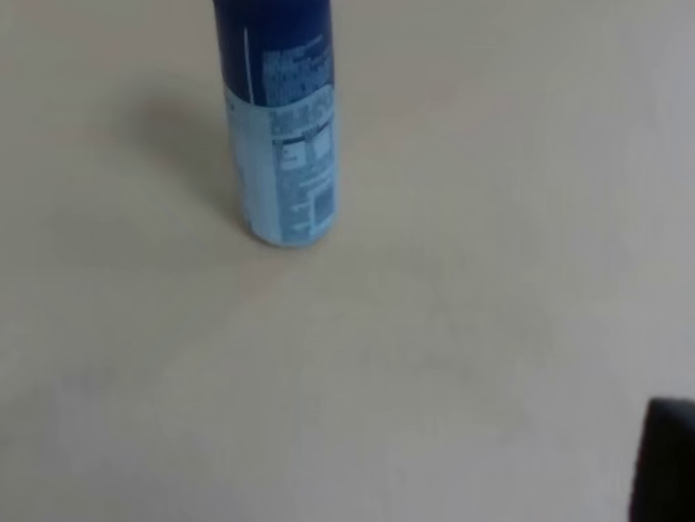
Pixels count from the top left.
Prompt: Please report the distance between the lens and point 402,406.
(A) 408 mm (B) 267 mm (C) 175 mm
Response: A

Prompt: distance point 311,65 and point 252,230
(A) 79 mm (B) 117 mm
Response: B

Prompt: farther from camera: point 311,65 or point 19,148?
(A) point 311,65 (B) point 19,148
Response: B

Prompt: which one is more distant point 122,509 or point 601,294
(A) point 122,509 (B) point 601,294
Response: B

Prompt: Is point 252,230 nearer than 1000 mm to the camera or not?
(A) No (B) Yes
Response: B

